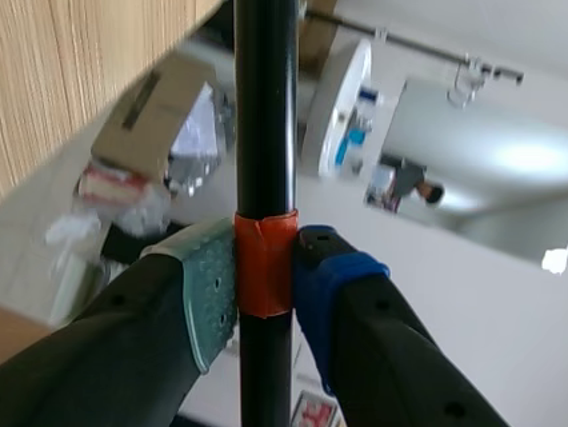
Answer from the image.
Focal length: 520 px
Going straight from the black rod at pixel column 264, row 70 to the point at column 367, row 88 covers 7.4 feet.
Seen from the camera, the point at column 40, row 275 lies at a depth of 5.8 feet.
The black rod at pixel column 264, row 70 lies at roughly 0.3 feet from the camera.
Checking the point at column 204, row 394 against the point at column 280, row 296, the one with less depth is the point at column 280, row 296.
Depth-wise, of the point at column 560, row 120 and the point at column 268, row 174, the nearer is the point at column 268, row 174.
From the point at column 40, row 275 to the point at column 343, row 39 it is 5.1 feet.
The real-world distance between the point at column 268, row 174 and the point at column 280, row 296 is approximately 0.1 feet.
